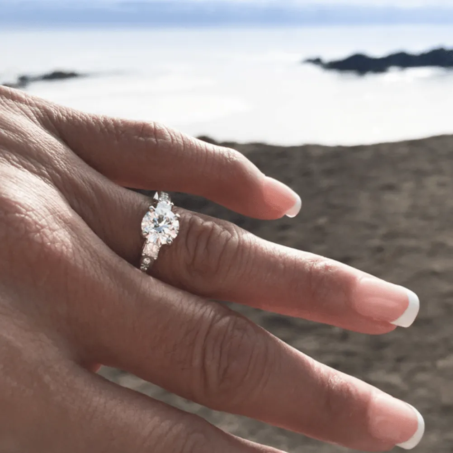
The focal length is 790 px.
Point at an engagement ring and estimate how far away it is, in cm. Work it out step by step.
Position in the image: (158, 228)
Edge pixels: (145, 271), (167, 194)
Size in pixels = √((167 - 145)² + (271 - 194)²) = 80 px
Physical size ≈ 1.8 cm
Distance from the camera = focal length · physical size / size in pixels = 790 · 1.8 / 80 = 17.8 cm
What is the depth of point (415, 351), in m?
0.218
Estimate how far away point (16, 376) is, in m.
0.147
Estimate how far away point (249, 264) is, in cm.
17.5
